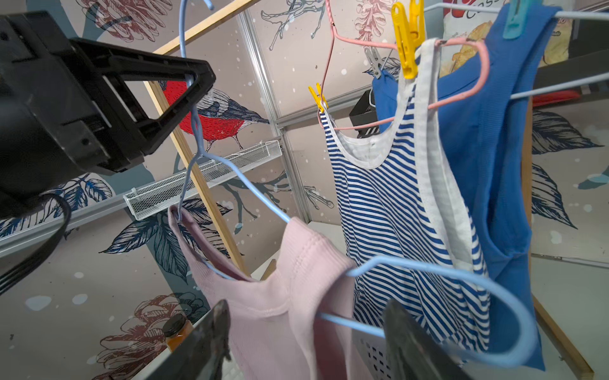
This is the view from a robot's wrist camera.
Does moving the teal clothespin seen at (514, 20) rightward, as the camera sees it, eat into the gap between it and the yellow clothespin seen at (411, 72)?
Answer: No
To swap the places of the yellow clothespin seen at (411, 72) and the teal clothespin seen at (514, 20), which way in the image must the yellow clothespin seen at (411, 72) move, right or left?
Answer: Right
